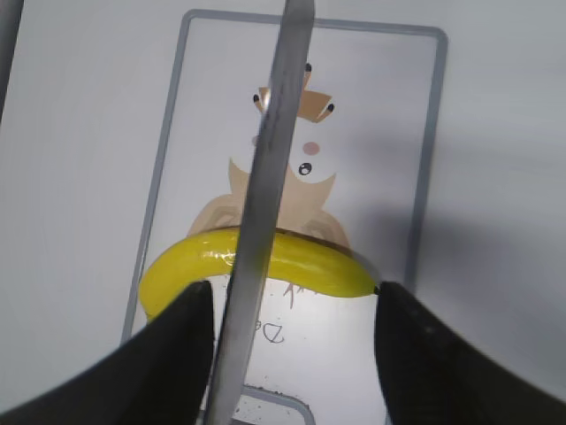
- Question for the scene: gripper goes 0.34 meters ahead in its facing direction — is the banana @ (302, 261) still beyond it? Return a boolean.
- false
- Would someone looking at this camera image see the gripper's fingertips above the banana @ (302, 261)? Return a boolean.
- false
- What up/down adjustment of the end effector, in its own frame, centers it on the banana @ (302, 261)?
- down 0.080 meters
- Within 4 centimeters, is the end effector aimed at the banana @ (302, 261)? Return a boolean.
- false
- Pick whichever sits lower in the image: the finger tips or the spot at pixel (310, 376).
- the spot at pixel (310, 376)
